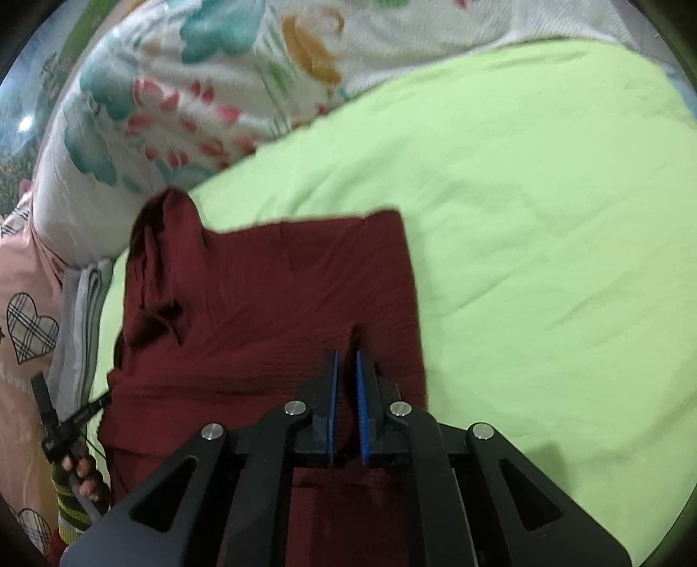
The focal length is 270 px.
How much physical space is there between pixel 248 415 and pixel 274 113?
14.18 inches

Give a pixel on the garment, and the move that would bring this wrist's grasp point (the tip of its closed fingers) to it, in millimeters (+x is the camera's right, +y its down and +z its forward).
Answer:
(270, 297), offset (-58, -29, 72)

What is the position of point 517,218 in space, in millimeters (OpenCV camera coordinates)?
(106, -43, 136)

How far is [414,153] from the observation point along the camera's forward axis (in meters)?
0.20

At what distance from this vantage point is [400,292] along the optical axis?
149 mm

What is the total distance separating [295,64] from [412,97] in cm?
15.9

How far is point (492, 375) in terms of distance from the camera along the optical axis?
11.1cm

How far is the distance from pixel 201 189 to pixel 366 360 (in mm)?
390

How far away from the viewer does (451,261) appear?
149 mm

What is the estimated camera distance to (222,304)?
0.727 feet

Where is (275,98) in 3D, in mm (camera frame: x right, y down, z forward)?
(-94, -255, 287)

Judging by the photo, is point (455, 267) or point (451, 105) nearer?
point (455, 267)

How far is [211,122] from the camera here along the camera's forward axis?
0.29 metres

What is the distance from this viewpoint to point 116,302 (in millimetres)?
390

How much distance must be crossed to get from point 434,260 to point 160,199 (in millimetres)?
413

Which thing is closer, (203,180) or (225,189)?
(225,189)

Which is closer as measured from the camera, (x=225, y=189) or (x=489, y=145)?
(x=489, y=145)

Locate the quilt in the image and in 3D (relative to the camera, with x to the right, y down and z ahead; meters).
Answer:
(174, 109), at (-0.243, -0.254, 0.258)

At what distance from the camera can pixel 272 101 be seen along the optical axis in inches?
11.39
